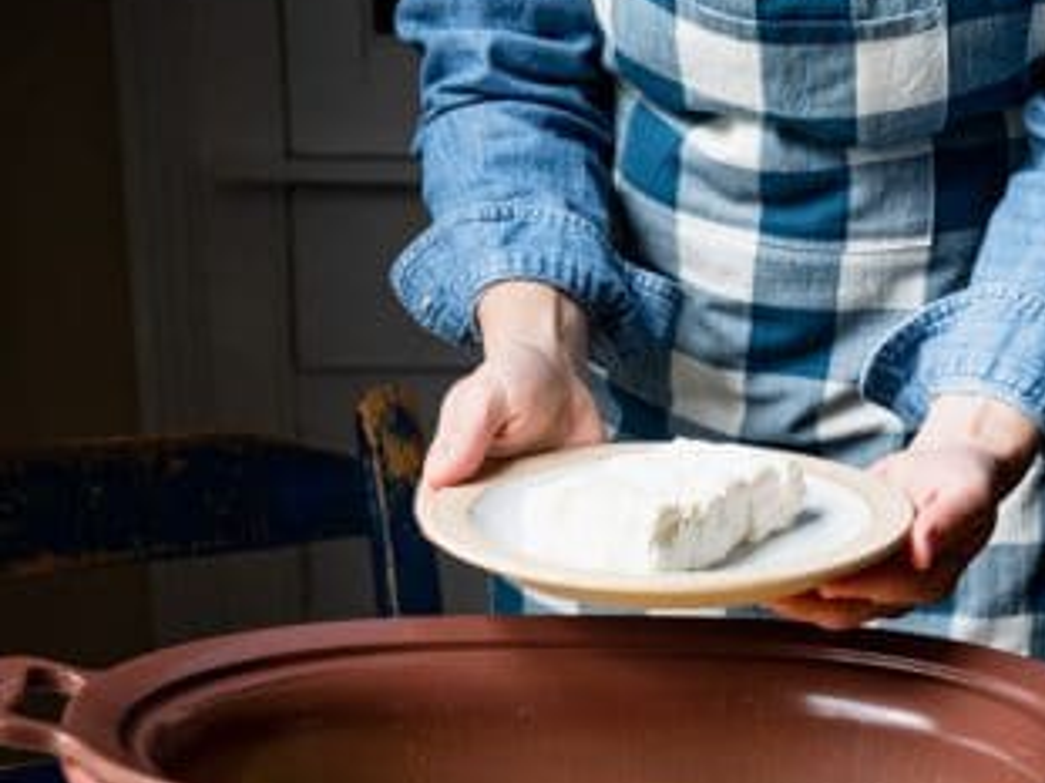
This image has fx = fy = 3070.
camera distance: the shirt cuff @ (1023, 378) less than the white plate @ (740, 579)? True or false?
False
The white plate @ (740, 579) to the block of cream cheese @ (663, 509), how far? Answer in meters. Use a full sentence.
The distance from the white plate @ (740, 579) to the block of cream cheese @ (663, 509) is 0.04 m.
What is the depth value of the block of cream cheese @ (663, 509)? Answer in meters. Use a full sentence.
The block of cream cheese @ (663, 509) sits 1.23 m from the camera.
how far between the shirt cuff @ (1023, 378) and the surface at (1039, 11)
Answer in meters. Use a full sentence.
A string stretched from the shirt cuff @ (1023, 378) to the surface at (1039, 11) would measure 0.24 m.
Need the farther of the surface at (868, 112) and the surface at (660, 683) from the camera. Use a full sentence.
As for the surface at (868, 112) and the surface at (660, 683), the farther away is the surface at (868, 112).
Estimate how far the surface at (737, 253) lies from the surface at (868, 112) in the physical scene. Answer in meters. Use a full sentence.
The real-world distance between the surface at (868, 112) and the surface at (737, 253) is approximately 0.11 m.
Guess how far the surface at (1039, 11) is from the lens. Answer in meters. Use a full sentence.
From where the picture was taken, the surface at (1039, 11) is about 1.54 m away.
